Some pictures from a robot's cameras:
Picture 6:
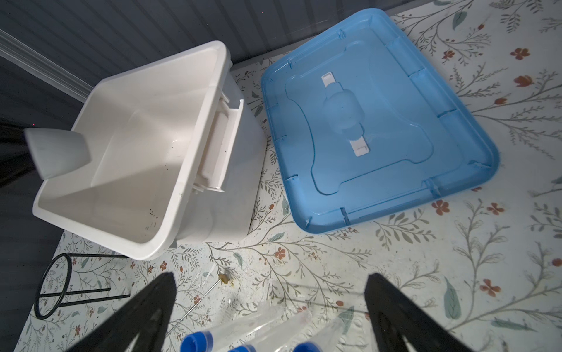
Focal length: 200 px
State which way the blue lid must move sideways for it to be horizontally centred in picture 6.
left
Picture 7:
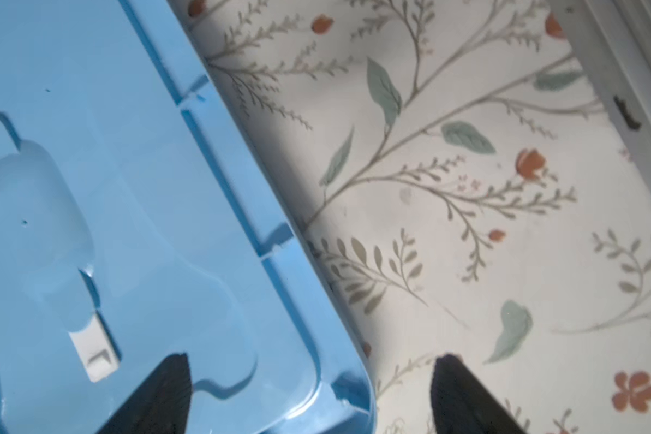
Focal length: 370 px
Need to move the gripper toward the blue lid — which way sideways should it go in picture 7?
left
